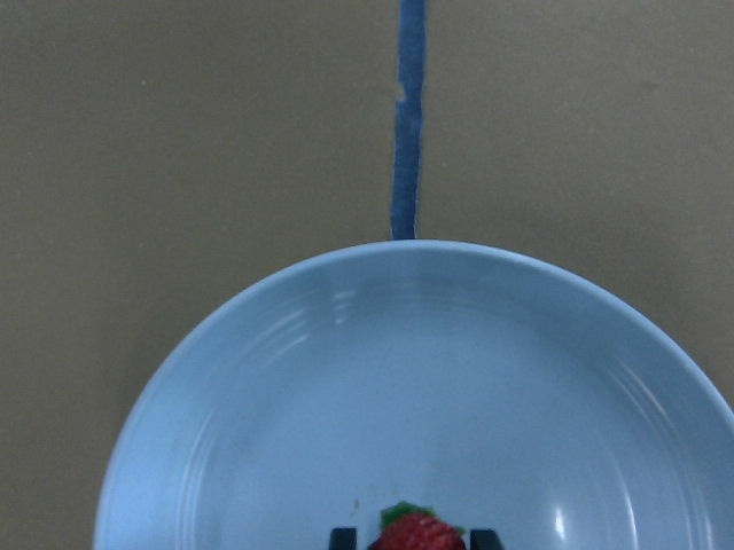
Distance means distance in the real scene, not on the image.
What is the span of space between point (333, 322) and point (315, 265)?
0.93 inches

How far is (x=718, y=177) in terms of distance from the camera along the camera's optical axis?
171 millimetres

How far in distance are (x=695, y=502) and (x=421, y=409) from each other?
3.37 inches

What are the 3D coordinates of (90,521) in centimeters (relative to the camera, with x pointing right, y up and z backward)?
(-10.1, -9.0, -19.2)

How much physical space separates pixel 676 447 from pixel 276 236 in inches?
5.63

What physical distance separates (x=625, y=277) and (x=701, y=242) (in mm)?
26

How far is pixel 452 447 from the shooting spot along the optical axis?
0.175m

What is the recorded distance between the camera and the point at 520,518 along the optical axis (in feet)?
0.566

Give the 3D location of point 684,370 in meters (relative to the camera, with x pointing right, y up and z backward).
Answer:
(0.088, -0.027, -0.148)

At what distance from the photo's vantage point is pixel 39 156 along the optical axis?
0.651 ft

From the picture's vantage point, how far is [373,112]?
0.185 metres

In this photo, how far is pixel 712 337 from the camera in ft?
0.558

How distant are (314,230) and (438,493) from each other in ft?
0.321

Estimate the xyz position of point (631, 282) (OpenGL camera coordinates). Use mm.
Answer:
(86, -3, -173)

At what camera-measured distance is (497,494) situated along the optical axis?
0.570 feet

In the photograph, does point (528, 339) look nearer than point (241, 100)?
Yes

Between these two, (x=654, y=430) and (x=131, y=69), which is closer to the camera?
(x=654, y=430)

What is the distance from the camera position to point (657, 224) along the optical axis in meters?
0.173

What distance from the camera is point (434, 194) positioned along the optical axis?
0.182 meters

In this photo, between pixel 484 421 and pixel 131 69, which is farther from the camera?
pixel 131 69

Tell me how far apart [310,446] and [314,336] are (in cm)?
3.9
